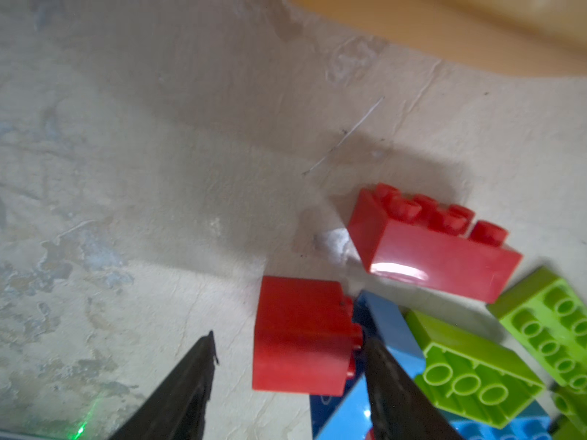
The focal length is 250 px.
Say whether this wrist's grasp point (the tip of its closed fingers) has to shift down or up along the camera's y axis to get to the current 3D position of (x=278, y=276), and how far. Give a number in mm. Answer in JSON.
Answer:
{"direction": "up", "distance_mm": 23}

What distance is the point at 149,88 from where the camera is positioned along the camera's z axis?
0.295 ft

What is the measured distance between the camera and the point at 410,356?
3.88 inches

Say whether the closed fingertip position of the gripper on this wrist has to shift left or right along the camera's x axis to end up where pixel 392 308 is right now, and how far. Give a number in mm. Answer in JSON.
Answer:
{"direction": "right", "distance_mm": 50}

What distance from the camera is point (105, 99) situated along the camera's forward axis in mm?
91

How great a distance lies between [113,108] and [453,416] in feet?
0.70

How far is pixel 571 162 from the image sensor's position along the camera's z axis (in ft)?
0.33

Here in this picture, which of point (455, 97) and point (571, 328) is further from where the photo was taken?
point (571, 328)

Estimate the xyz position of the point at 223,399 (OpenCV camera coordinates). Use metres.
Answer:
(-0.043, 0.102, 0.153)

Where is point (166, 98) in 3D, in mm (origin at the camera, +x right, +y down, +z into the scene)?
(-48, -43, 91)

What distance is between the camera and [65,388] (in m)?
0.15

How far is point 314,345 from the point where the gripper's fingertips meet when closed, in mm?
11

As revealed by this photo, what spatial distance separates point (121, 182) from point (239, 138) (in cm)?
5.4

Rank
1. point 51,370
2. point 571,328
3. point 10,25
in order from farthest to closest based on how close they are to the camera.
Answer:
point 51,370 → point 571,328 → point 10,25

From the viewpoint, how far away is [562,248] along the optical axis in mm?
117

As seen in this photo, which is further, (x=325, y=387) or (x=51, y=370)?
(x=51, y=370)

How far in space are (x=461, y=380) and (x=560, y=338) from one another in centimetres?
5.4

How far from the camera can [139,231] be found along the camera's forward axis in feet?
0.36

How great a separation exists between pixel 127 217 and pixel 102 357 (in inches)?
3.44

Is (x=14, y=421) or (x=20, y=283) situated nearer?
(x=20, y=283)

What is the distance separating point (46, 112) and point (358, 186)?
127mm

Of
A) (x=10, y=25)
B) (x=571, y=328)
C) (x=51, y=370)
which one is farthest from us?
(x=51, y=370)

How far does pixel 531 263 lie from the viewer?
0.12m

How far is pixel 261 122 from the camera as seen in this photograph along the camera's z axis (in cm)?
9.5

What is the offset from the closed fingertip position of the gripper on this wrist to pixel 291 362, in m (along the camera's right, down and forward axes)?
(0.001, 0.005, 0.004)

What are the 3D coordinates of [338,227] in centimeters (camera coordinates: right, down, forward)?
(2.0, 0.3, 11.2)

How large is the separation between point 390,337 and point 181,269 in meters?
0.10
